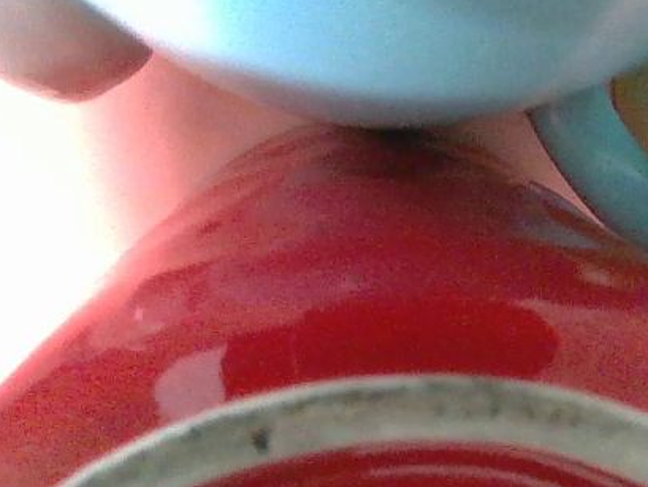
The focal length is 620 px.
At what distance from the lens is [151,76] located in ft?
0.374

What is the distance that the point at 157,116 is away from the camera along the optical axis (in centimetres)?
11.5

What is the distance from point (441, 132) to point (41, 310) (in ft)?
0.278

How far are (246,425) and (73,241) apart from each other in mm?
95

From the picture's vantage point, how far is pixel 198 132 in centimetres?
11.6

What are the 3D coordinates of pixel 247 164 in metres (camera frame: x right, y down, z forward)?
(-0.013, -0.013, 0.105)

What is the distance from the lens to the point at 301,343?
1.48 inches

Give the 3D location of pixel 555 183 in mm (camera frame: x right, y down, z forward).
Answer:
(44, -12, 115)

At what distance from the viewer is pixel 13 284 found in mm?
124

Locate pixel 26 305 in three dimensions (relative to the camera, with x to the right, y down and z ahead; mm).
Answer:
(-58, 12, 125)

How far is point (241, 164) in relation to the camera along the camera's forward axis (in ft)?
0.358

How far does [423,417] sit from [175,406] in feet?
0.050

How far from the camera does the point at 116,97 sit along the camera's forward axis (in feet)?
0.377

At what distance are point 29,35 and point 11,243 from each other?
2.54 inches

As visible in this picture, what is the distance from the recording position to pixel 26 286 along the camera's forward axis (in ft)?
0.407

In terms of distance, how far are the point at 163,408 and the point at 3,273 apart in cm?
10.0

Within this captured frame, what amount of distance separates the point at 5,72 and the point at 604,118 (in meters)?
0.081

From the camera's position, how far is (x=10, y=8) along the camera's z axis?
6.5 centimetres
